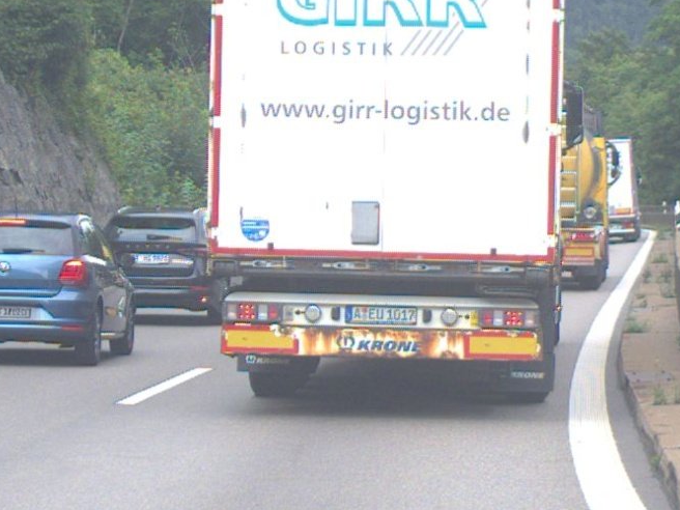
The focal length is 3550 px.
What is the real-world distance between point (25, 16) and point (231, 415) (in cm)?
2612

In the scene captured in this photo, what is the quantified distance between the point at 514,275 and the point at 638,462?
8.80 feet

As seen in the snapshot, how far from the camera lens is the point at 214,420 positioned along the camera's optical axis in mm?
26047

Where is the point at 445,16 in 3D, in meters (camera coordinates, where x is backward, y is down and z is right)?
(-24.92, -1.66, 0.73)

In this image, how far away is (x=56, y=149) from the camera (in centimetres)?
5511

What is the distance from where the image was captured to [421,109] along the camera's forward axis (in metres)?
24.9

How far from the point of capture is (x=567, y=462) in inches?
886

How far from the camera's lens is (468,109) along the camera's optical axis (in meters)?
24.9

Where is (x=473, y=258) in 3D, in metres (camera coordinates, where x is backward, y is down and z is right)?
(-25.01, 0.02, 0.94)

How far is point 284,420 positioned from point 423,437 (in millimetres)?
1784

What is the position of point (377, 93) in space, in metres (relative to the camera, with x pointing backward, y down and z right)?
(-24.97, -1.13, 0.26)

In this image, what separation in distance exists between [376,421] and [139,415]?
181cm

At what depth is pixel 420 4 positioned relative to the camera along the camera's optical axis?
81.7 ft

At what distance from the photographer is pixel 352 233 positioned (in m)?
25.0

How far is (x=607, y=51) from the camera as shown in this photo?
24888 millimetres

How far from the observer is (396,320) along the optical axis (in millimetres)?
25345
